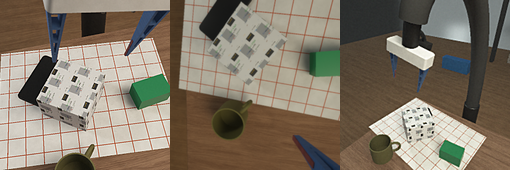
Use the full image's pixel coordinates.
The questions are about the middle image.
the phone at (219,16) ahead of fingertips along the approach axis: 32.5cm
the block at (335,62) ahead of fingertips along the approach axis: 22.4cm
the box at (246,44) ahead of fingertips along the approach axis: 22.5cm
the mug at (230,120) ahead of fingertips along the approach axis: 31.7cm
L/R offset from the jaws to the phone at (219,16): 3.4cm left
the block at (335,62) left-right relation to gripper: Right
